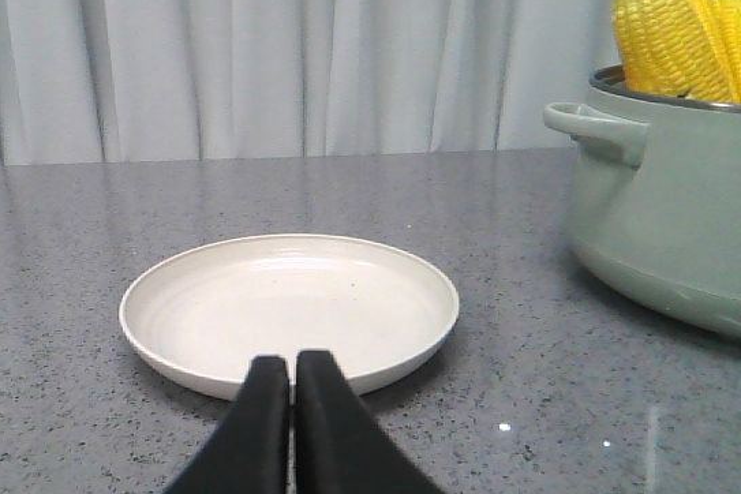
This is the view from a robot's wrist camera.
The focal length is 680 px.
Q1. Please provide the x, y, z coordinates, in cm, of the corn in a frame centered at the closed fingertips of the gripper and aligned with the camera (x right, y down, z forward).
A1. (21.3, -13.0, 26.5)

